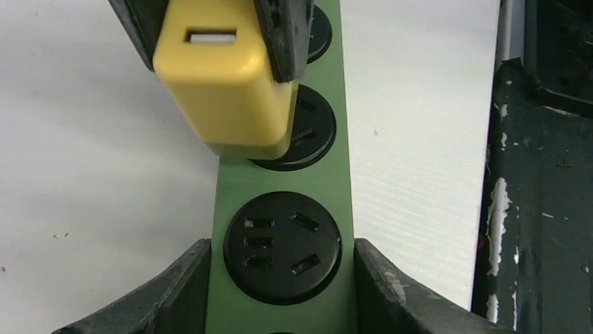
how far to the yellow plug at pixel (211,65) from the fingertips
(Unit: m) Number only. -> 0.077
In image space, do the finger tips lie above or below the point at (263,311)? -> above
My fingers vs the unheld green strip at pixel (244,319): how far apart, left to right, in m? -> 0.012 to the left
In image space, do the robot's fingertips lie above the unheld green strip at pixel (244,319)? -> yes
